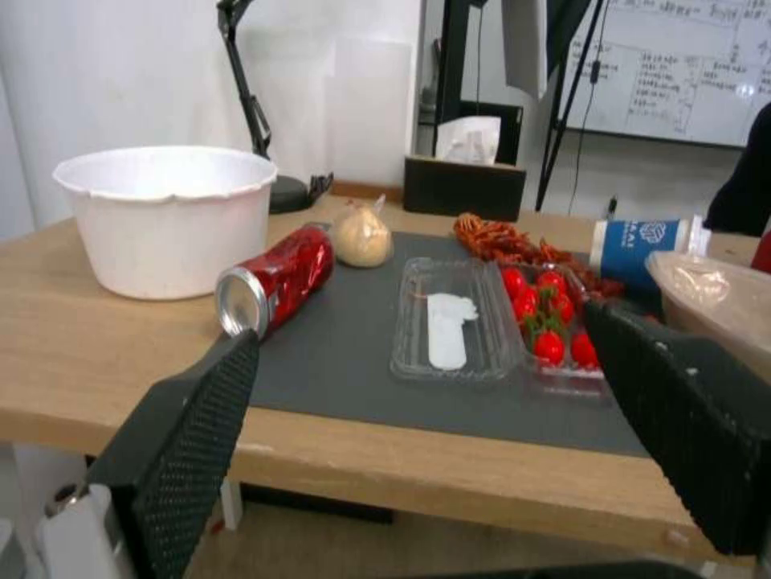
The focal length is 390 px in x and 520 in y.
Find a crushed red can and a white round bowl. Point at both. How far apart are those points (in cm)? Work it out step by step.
Crushed red can: at (261, 292), depth ≈ 33.8 cm
White round bowl: at (169, 215), depth ≈ 37.3 cm
Offset across the image ≈ 11.4 cm
Depth offset = 37.3 − 33.8 = 3.5 cm
Straight-line distance = √(offset across the image² + depth offset²) = √(11.4² + 3.5²) = 11.9 cm
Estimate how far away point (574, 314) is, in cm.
42.0
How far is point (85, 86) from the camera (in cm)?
88.0
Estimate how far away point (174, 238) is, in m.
0.39
